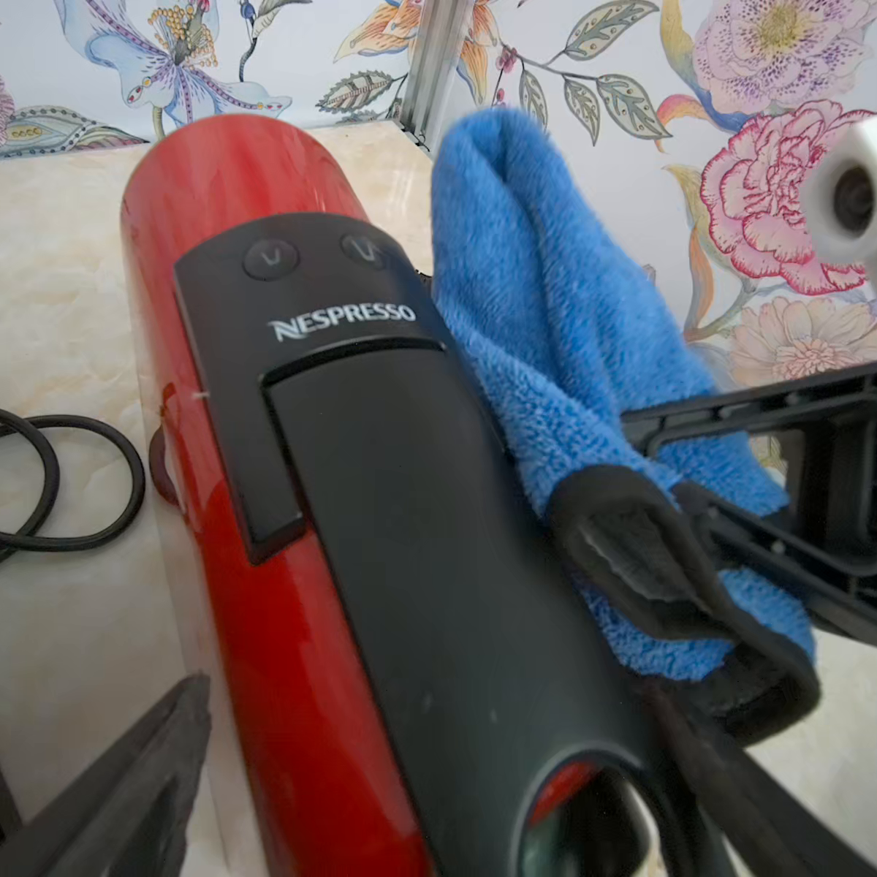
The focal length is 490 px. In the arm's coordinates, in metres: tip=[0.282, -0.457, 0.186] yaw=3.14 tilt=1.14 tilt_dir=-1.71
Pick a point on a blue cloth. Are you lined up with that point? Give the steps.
Blue cloth: at (566, 330)
Going straight down, the gripper lands at: (318, 778)
Offset right in the image ≈ 0.031 m
Offset up in the image ≈ 0.079 m
Image right, in the arm's axes = (cos(yaw), sin(yaw)) = (cos(3.14), sin(3.14)) = (-1.000, 0.002)
Image up, in the arm's axes = (-sin(yaw), cos(yaw)) = (-0.002, -1.000)
Move = offset right * image right + offset up * image up = 0.031 * (-1.000, 0.002) + 0.079 * (-0.002, -1.000) = (-0.031, -0.079) m
New position = tip + move = (0.282, -0.457) + (-0.031, -0.079) = (0.251, -0.536) m
Distance to move = sqrt((-0.031)^2 + (-0.079)^2) = 0.085 m
Lined up (within 0.02 m)? 0.085 >= 0.02, so no
